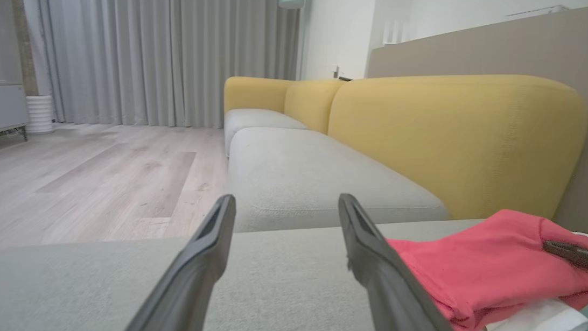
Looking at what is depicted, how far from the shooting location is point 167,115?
3.311 meters

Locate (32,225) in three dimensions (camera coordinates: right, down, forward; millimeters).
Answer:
(-1042, 236, 960)

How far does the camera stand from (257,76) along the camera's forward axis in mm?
3489

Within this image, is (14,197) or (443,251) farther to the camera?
(14,197)

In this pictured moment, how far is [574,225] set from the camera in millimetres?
718

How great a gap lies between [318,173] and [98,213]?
1.013 metres

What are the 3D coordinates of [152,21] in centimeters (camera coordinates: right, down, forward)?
(-163.3, -167.1, 302.7)

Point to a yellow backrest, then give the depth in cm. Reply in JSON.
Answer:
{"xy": [452, 138], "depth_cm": 77.6}

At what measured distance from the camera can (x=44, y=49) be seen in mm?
2796

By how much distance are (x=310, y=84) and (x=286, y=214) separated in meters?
1.701

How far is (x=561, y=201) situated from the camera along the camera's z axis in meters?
0.746

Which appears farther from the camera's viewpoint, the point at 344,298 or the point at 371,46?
the point at 371,46

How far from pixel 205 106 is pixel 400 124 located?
2.923 metres

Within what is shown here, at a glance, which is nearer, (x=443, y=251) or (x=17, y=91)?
(x=443, y=251)

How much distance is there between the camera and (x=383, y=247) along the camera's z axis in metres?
0.073

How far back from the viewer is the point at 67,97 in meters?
2.962

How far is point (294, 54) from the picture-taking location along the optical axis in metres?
3.553

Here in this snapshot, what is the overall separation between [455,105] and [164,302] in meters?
0.900

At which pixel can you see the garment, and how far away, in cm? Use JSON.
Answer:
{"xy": [478, 267], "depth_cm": 25.3}
